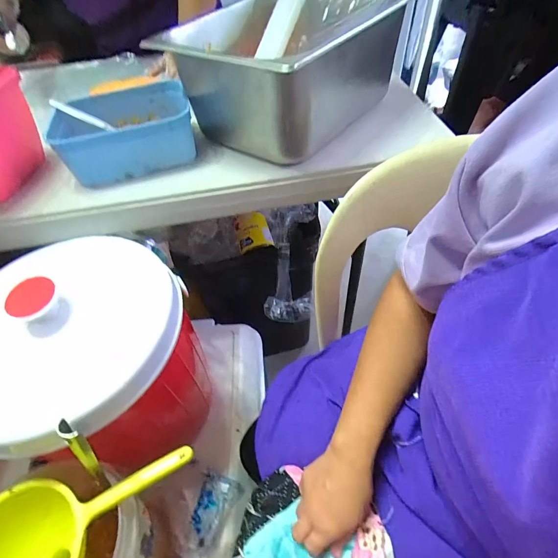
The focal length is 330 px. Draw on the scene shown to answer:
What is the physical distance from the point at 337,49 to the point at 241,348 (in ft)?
1.689

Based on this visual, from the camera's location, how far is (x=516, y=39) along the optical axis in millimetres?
876

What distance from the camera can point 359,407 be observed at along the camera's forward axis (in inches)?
14.67

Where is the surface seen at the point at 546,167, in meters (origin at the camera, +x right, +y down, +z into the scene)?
(0.146, -0.061, 0.180)

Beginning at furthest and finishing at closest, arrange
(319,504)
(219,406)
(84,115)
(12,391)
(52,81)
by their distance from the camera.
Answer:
(52,81) → (219,406) → (84,115) → (319,504) → (12,391)

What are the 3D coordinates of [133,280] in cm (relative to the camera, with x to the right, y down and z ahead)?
(-18.2, 0.2, 41.3)

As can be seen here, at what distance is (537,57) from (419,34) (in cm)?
70.8

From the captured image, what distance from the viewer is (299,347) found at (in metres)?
1.059

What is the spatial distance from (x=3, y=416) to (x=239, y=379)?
383 millimetres

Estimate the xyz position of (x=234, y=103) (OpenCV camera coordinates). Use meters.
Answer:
(-0.058, -0.228, 0.428)

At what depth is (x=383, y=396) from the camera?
36.8 centimetres

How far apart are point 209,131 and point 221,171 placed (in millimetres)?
103

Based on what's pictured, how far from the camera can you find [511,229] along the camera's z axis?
200mm

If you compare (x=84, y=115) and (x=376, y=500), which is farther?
(x=84, y=115)

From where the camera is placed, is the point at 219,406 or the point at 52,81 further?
the point at 52,81

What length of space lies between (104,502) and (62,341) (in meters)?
0.168

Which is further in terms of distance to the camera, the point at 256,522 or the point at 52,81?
the point at 52,81

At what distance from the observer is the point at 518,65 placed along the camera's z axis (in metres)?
1.017

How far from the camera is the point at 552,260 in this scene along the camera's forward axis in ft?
0.566

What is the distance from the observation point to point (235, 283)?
730 millimetres

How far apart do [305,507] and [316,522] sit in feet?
0.059

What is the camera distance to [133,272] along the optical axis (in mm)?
417

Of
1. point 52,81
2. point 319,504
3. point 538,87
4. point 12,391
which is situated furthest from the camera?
point 52,81
